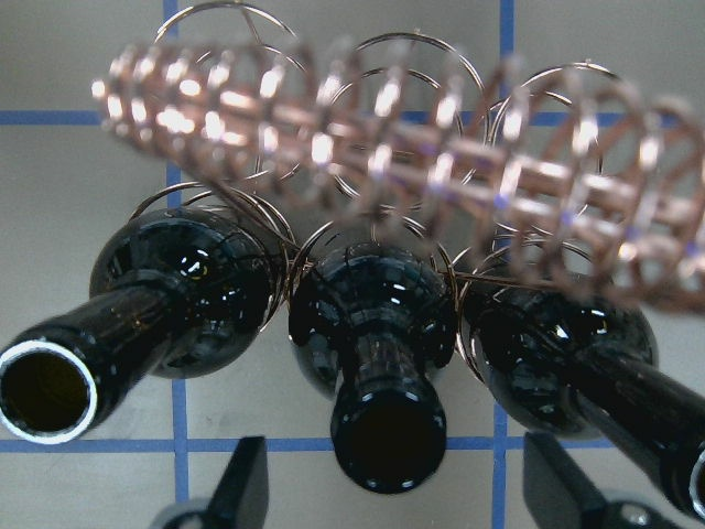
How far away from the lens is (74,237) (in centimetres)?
36.2

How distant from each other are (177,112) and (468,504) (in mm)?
347

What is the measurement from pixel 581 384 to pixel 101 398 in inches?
5.97

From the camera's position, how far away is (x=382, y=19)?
0.356 metres

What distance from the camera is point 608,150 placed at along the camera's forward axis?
0.366 metres

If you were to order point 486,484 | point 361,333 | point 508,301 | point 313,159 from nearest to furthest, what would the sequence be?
point 313,159 → point 361,333 → point 508,301 → point 486,484

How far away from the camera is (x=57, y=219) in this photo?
361 millimetres

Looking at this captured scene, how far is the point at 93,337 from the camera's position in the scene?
119mm

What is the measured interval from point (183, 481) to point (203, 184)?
0.219m

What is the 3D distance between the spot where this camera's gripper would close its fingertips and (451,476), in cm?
25.1

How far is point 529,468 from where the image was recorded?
0.145 meters

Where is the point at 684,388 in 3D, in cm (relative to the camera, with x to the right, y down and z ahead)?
(9.2, 3.6, 14.4)

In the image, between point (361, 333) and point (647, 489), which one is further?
point (647, 489)

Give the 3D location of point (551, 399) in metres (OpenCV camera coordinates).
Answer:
(0.077, 0.055, 0.205)

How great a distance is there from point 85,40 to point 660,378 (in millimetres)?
393

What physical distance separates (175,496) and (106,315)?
11.96 inches

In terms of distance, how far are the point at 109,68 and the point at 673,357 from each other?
458mm

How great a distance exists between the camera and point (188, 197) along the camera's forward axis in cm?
36.1

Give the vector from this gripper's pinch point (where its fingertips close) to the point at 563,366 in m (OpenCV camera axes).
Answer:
(0.068, -0.020, 0.036)

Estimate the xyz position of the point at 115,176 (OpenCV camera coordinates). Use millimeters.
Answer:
(-172, -60, 360)

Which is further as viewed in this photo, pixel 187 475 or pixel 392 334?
pixel 187 475

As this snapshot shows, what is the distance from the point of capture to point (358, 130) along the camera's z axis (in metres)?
0.156

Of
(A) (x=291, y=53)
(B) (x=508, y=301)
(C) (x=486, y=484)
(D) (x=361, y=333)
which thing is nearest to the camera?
(D) (x=361, y=333)

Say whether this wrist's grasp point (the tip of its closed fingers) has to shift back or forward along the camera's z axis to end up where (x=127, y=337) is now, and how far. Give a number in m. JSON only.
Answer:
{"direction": "back", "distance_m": 0.030}

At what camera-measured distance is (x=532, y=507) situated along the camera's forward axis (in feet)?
0.469

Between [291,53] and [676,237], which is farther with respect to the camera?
[291,53]

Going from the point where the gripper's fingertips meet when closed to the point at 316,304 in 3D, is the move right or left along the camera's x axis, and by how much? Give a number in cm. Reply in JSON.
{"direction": "left", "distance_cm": 2.8}
